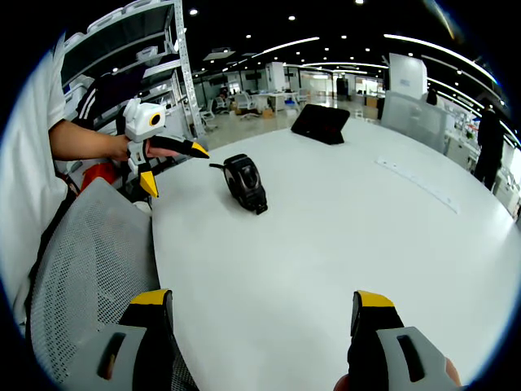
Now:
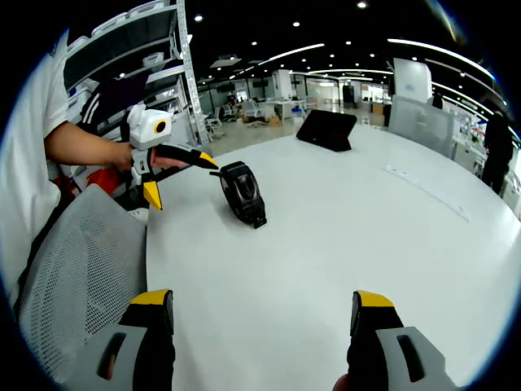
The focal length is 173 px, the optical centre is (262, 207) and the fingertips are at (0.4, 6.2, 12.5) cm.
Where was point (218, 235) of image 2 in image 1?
[221, 222]
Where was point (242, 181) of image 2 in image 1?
[246, 171]
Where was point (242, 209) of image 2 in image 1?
[245, 197]
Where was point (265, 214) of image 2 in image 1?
[266, 201]
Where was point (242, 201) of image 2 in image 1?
[246, 190]
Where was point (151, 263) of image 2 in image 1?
[159, 252]
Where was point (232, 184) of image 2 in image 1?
[236, 175]
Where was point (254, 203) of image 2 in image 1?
[256, 191]
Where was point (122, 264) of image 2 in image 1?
[130, 254]
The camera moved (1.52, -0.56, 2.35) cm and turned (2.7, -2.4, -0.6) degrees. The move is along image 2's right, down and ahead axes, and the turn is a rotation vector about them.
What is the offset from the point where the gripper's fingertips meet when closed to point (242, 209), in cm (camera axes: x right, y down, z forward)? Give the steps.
Match in image 1: (245, 197)
Lens distortion: too large to triangulate
Depth by eye ≈ 25.9 cm
Right of the camera = (x - centre x) * depth / focal length = (242 - 262) * 25.9 / 173 = -3.0 cm
Down from the camera = (y - centre y) * depth / focal length = (209 - 207) * 25.9 / 173 = 0.3 cm
From the fingertips = (right, down, depth) - fingertips = (-3.0, 0.3, 25.9) - (0.4, 6.2, 12.5) = (-3.4, -5.9, 13.4) cm
If I closed now, would that point be between the fingertips? no
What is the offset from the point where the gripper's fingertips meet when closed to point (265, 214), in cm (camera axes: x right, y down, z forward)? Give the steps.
Match in image 1: (266, 201)
Lens distortion: small
With the camera's turn undone = (266, 201) rotated by (-2.7, 2.4, 0.6) degrees = (273, 209)
Parallax in x = 273 - 265 = 8 px, too small to triangulate
Depth by eye ≈ 27.4 cm
Right of the camera = (x - centre x) * depth / focal length = (265 - 262) * 27.4 / 173 = 0.5 cm
Down from the camera = (y - centre y) * depth / focal length = (214 - 207) * 27.4 / 173 = 1.1 cm
From the fingertips = (right, down, depth) - fingertips = (0.5, 1.1, 27.4) - (0.4, 6.2, 12.5) = (0.1, -5.1, 14.9) cm
If I closed now, would that point be between the fingertips? no
